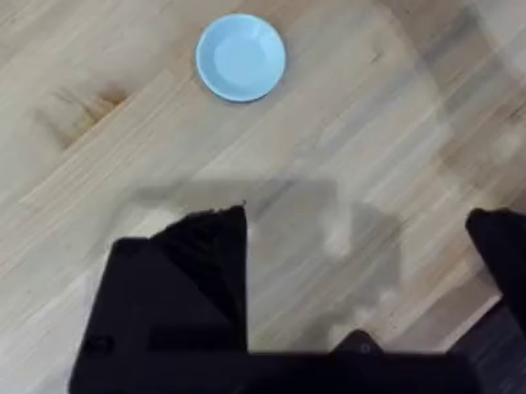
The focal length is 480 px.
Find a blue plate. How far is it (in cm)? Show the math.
Location: (240, 57)
Edge pixels: (195, 57), (286, 57)
Apparent size = 286 - 195 = 91 px
Real size ~ 8.1 cm
Depth = focal length * real size / apparent size = 480 * 8.1 / 91 = 42.7 cm
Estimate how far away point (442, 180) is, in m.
0.446
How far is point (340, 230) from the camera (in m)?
0.436
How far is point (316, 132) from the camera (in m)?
0.440
